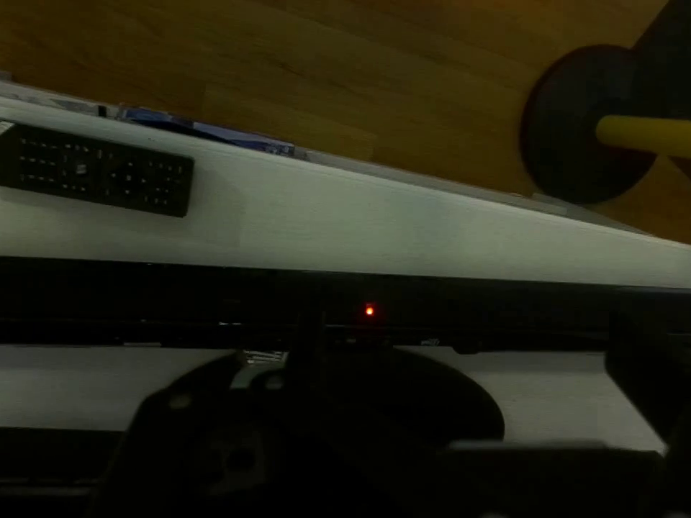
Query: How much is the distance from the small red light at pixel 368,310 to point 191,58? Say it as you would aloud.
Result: Thirty-one inches.
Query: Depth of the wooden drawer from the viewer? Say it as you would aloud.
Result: No wooden drawer visible.
